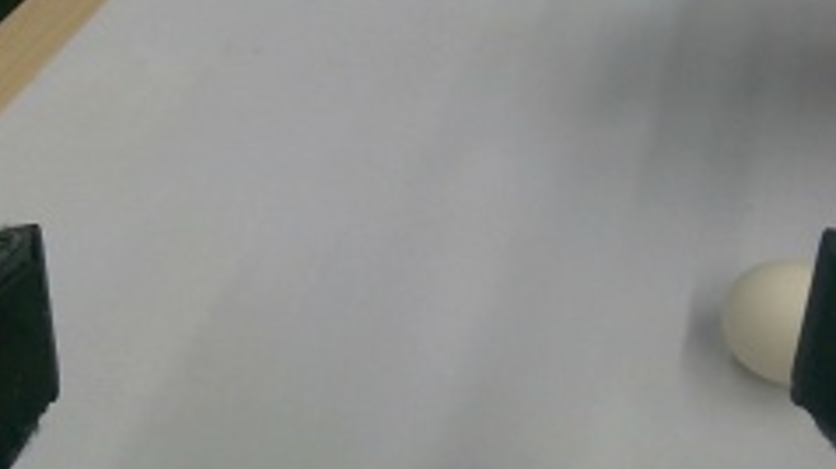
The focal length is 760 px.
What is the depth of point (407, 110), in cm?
36.8
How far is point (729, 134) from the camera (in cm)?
32.7
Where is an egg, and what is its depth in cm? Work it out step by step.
Pixel: (767, 320)
Edge pixels: (749, 373), (773, 263)
Apparent size = sqrt((773 - 749)^2 + (373 - 263)^2) = 113 px
Physical size: about 3.6 cm
Distance from the camera = focal length * physical size / apparent size = 760 * 3.6 / 113 = 24.2 cm
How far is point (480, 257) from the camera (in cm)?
30.5
